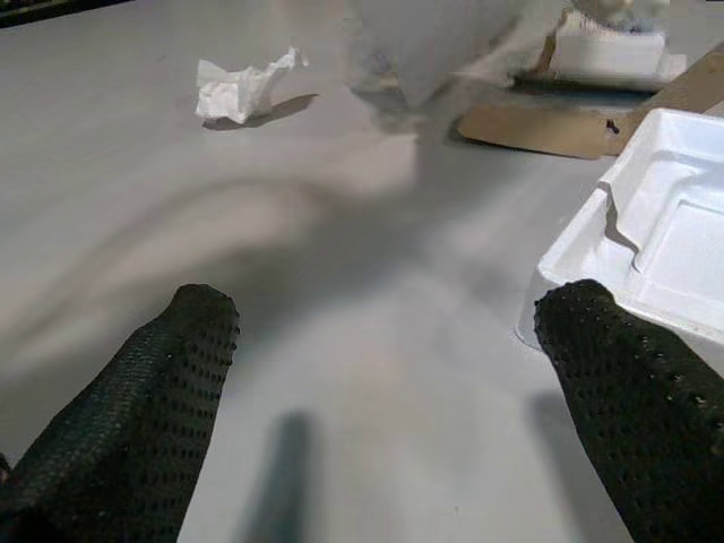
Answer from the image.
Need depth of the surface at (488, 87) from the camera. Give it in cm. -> Somewhere near 30.9 centimeters.
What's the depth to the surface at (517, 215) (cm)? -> It's about 19.6 centimeters away.
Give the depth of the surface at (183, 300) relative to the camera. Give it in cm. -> I'd say 8.5 centimeters.
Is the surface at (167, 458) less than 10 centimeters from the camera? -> yes
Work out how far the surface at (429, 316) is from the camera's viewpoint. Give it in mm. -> I'd say 160 millimeters.
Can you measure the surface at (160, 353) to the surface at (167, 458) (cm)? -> 1.6 centimeters or so.
